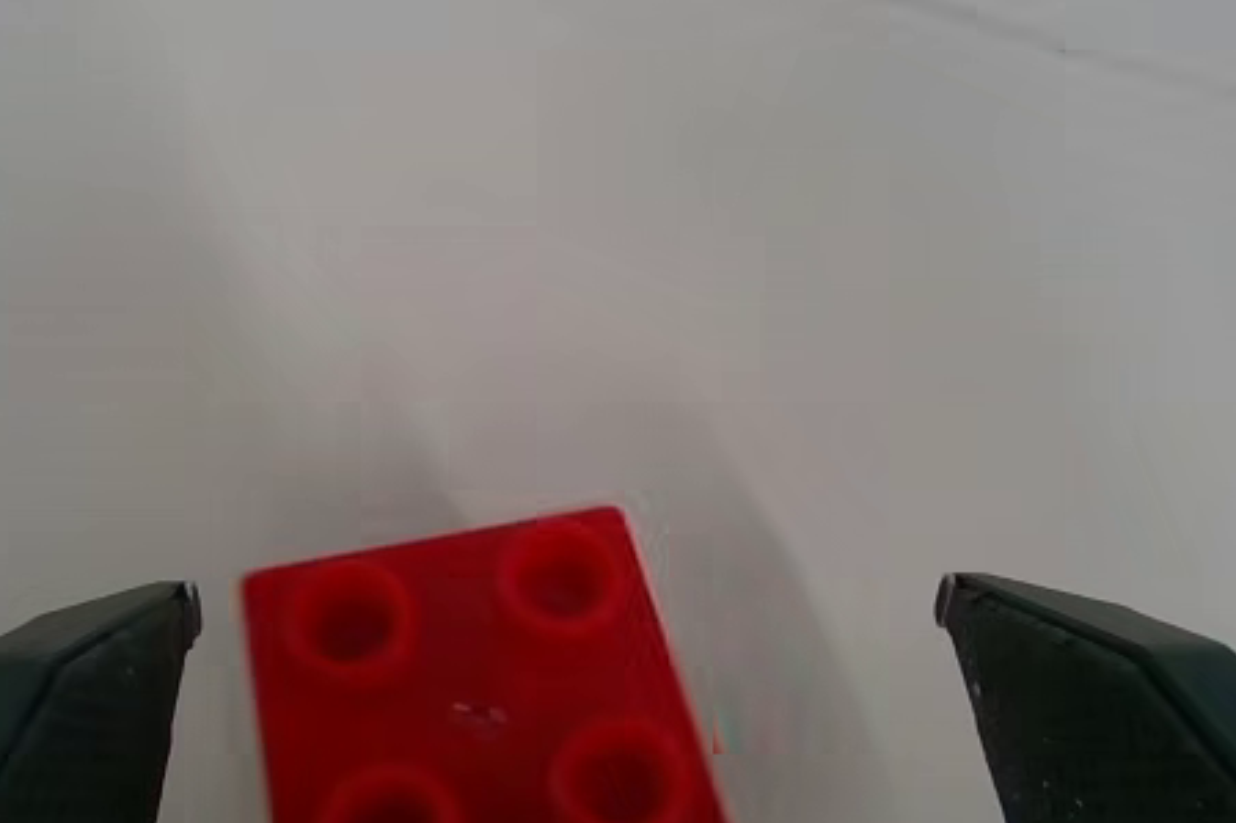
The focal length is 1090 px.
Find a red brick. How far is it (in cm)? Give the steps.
Position in the image: (483, 769)
Edges: (269, 809), (696, 723)
Size in the image = sqrt((696 - 269)^2 + (809 - 723)^2) = 436 px
Physical size: about 3.5 cm
Depth = focal length * physical size / size in the image = 1090 * 3.5 / 436 = 8.8 cm
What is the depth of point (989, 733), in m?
0.093
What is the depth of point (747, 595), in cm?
13.0
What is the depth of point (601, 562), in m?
0.098
